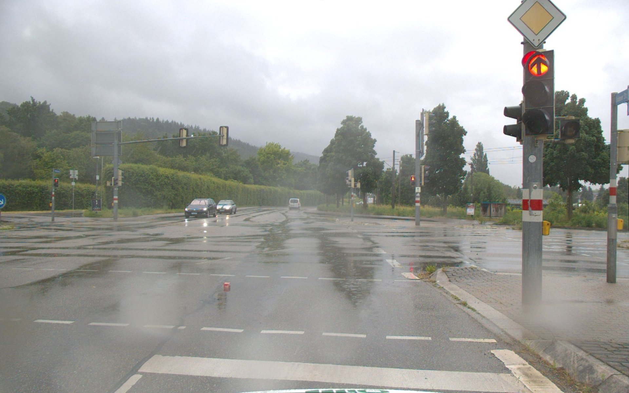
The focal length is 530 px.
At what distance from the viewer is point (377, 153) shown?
180ft

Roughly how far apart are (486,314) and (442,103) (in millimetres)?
39852

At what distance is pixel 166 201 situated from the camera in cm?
5178

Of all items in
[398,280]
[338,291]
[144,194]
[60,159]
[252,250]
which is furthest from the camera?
[60,159]

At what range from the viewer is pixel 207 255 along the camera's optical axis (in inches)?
532

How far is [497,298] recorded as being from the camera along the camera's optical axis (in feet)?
26.1

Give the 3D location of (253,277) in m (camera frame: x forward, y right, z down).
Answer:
(9.92, -1.24, 1.51)

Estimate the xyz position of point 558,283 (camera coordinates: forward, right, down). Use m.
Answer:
(9.57, 4.32, 1.55)

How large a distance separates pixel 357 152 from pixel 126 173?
2177 centimetres

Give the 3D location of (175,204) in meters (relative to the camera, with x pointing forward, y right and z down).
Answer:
(53.93, -14.73, 1.06)

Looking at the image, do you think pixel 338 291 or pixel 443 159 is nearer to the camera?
pixel 338 291

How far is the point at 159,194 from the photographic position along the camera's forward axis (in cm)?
4993

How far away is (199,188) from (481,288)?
185ft

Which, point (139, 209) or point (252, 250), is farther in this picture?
point (139, 209)

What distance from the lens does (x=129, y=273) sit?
10256 millimetres

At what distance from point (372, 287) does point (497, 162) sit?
2.83 m

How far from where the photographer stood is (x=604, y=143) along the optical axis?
129 ft

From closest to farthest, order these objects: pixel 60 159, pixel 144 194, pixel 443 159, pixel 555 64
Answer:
pixel 555 64 → pixel 443 159 → pixel 144 194 → pixel 60 159

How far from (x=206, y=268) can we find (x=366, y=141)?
42616 mm

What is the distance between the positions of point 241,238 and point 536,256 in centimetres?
1005

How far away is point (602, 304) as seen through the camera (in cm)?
753

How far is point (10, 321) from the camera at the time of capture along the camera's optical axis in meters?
6.42
